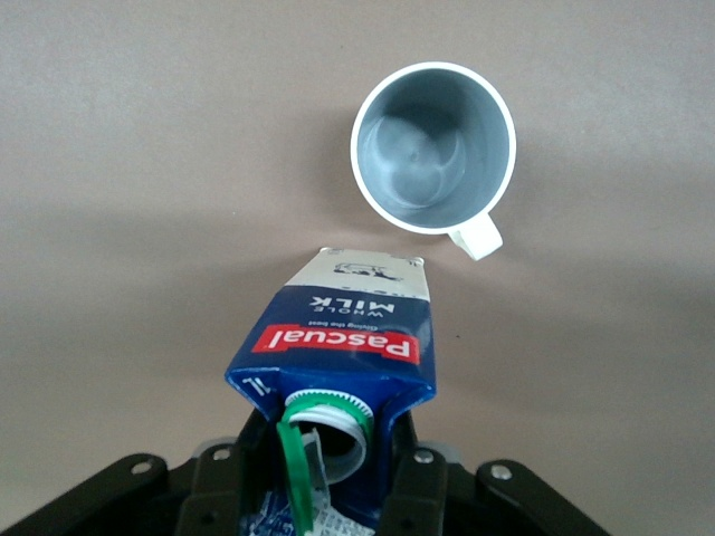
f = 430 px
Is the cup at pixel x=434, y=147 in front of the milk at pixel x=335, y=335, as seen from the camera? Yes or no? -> no
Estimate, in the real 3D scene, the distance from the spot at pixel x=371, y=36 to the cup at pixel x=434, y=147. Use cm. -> 8.5 cm
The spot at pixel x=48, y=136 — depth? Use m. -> 0.308 m
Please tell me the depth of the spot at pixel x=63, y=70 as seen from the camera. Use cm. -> 29.7 cm
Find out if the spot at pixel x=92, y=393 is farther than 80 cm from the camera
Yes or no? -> no
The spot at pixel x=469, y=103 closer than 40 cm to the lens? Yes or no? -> yes
